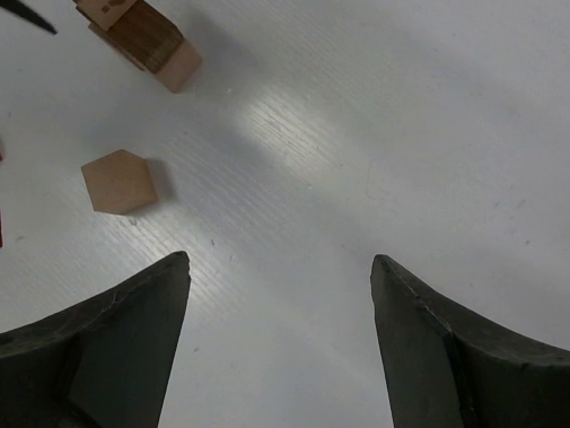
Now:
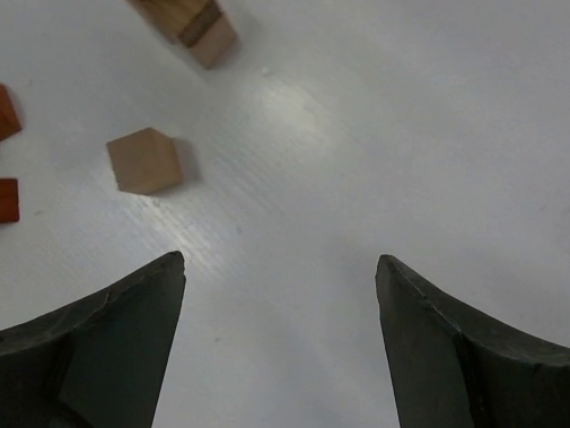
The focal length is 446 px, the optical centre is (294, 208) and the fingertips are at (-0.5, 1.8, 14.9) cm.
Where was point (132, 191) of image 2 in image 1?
[108, 211]
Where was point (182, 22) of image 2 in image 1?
[146, 49]
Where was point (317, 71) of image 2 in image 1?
[280, 88]
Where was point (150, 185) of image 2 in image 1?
[125, 205]
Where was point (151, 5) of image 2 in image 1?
[117, 35]
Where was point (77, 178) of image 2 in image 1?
[55, 203]
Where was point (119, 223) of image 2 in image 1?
[98, 242]
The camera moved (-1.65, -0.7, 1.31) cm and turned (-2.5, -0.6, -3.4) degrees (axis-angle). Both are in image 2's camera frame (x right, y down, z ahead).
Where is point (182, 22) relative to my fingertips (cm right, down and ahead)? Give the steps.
Same point in image 1: (146, 49)
Lens distortion: small
Without the rotation = (146, 49) rotated by (2.5, 0.6, 3.4) degrees = (159, 19)
Parallax in x = 159 − 182 = -23 px
Pixels from centre = 159 − 294 = -135 px
Depth = (focal length × move right − pixels from centre × move ahead) / parallax = (446 × (-1.65) − (-135) × 1.31) / (-23) = (-735.9 − (-176.85)) / (-23) = -559.05 / (-23) = 24.3 cm
Right of the camera ≈ -6.2 cm
Down from the camera ≈ -10.3 cm
From the fingertips = (right, down, depth) − fingertips = (-6.2, -10.3, 24.3) − (-0.5, 1.8, 14.9) = (-5.7, -12.1, 9.4) cm
Between the fingers? no
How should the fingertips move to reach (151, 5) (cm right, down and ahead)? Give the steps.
Same point in image 1: (117, 35)
Lens distortion: small
Without the rotation = (117, 35) rotated by (2.5, 0.6, 3.4) degrees = (130, 3)
Parallax in x = 130 − 151 = -21 px
Pixels from centre = 130 − 294 = -164 px
Depth = (focal length × move right − pixels from centre × move ahead) / parallax = (446 × (-1.65) − (-164) × 1.31) / (-21) = (-735.9 − (-214.84)) / (-21) = -521.06 / (-21) = 24.8 cm
Right of the camera ≈ -8.0 cm
Down from the camera ≈ -11.5 cm
From the fingertips = (right, down, depth) − fingertips = (-8.0, -11.5, 24.8) − (-0.5, 1.8, 14.9) = (-7.5, -13.3, 9.9) cm
Between the fingers? no
